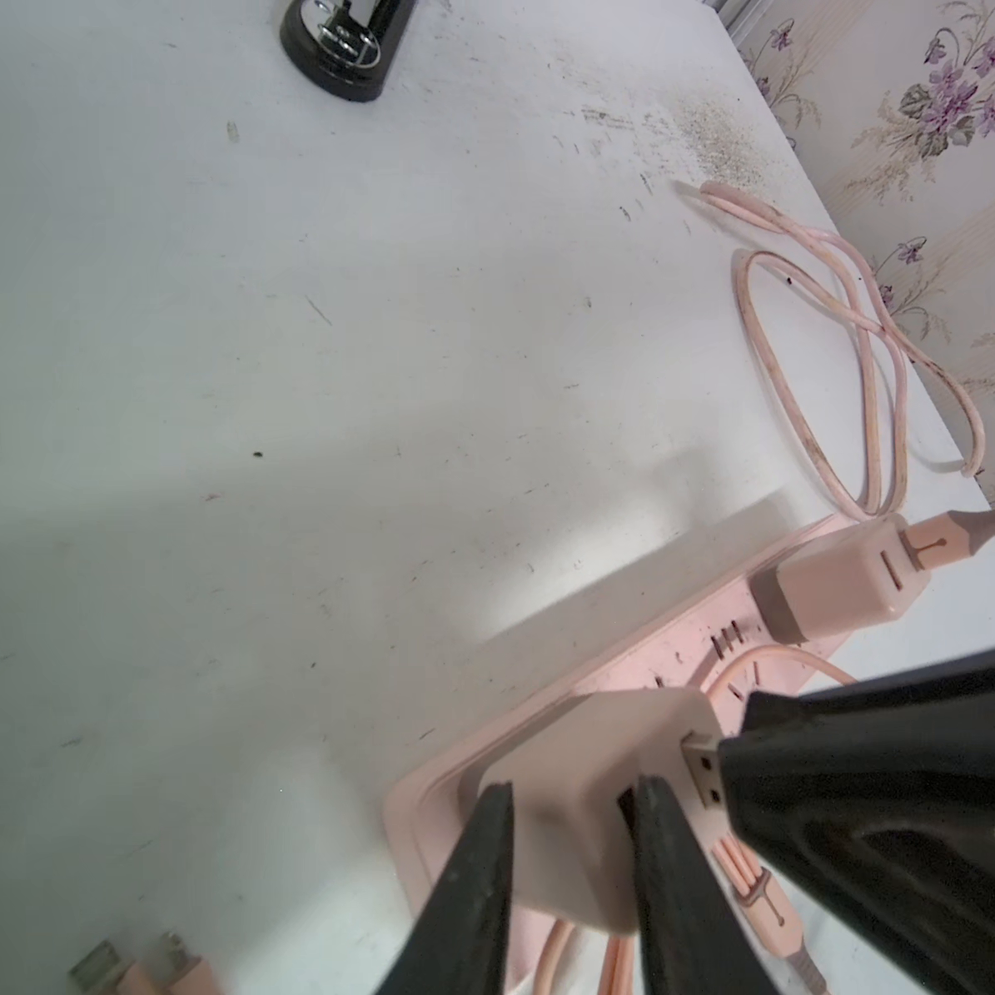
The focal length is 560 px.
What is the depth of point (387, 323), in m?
0.189
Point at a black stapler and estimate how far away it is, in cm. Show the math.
Location: (345, 44)
Endpoints: (285, 51), (396, 51)
Size in pixels = 396 − 285 = 111 px
Real size ≈ 4.3 cm
Depth = focal length × real size / size in pixels = 560 × 4.3 / 111 = 21.7 cm
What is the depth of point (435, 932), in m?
0.064
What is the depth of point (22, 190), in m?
0.140
